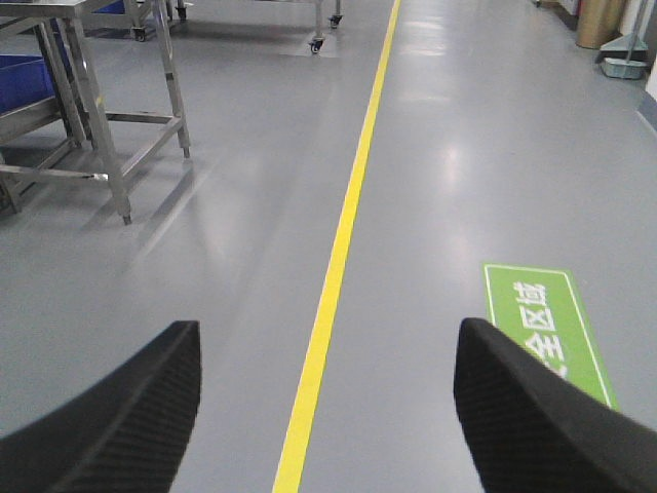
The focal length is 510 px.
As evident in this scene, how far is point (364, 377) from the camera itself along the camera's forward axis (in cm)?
136.4

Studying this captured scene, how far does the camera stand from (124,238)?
1.878m

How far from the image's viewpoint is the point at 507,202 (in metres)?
2.074

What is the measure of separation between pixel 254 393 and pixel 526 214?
1.289 metres

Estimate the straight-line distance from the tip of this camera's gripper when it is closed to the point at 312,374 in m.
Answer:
1.305

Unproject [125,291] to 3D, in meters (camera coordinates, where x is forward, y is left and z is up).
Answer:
(1.650, 0.653, -0.200)

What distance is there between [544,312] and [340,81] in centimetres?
217.0

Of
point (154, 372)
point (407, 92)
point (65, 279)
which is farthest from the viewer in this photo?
point (407, 92)

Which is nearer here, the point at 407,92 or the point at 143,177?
the point at 143,177

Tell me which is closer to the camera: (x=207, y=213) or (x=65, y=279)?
(x=65, y=279)

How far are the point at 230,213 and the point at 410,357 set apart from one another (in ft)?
3.152

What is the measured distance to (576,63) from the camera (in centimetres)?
354.3

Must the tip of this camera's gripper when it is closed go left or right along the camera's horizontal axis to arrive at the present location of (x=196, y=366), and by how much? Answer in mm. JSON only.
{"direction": "left", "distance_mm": 30}

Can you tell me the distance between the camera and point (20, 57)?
7.383ft

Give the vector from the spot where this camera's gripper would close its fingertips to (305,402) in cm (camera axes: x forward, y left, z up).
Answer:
(118.2, 5.7, -41.3)

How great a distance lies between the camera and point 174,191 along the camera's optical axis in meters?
2.155

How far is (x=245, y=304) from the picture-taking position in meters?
1.594

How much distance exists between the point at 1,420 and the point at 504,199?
6.056 feet

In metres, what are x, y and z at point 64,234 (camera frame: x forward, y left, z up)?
(1.904, 0.981, -0.020)

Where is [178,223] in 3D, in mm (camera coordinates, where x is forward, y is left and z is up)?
(1963, 577, 23)

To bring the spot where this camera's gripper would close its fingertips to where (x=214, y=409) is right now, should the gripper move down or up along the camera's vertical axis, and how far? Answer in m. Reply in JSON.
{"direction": "down", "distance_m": 0.424}

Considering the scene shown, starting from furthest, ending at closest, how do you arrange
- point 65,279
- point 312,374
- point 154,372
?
point 65,279
point 312,374
point 154,372

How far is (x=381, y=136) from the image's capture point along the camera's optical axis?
2.597m

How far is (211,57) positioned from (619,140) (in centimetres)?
267.2

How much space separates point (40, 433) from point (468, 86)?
336.7 centimetres

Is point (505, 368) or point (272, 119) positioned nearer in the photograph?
point (505, 368)

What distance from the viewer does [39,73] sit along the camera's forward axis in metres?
2.231
